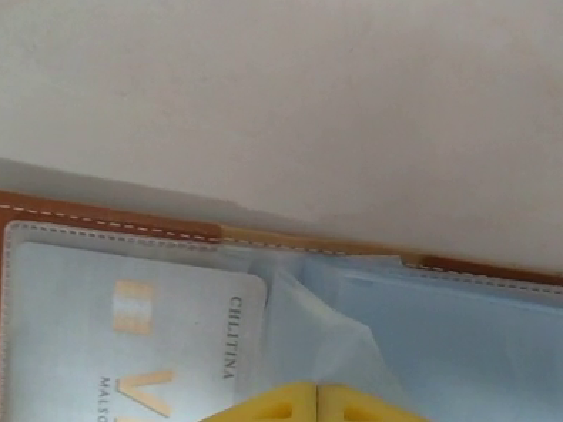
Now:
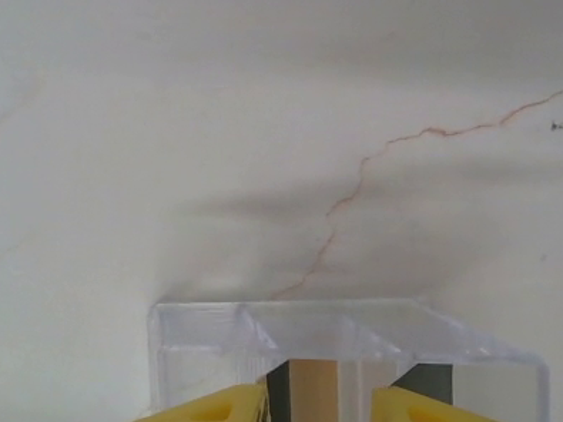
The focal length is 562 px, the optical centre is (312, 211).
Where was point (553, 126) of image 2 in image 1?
out of view
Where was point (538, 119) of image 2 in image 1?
out of view
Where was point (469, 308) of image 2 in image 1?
out of view
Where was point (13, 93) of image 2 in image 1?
out of view
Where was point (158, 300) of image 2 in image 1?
out of view
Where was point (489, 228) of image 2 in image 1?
out of view
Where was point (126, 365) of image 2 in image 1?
out of view
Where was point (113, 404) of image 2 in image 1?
out of view
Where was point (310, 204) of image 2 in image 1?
out of view
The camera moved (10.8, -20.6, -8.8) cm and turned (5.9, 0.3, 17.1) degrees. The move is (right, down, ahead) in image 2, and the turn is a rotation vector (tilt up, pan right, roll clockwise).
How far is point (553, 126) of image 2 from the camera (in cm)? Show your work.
In image 1: out of view, so can't triangulate
Depth ≈ 19.1 cm
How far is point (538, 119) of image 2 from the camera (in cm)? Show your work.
In image 1: out of view, so can't triangulate
Depth ≈ 19.1 cm
